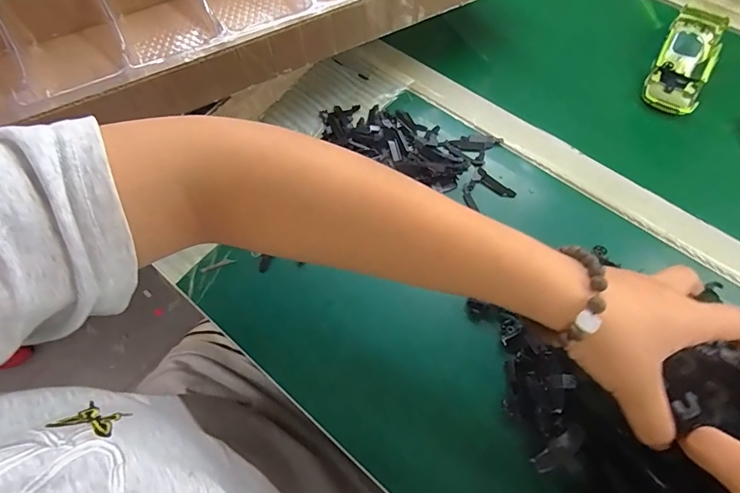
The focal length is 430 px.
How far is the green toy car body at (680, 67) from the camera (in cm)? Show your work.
Edge pixels: (707, 11), (662, 112)
Real size ≈ 12.2 cm
Size in the image = √((707 - 662)² + (112 - 11)²) = 111 px
Distance from the camera = focal length · real size / size in the image = 430 · 12.2 / 111 = 47.3 cm
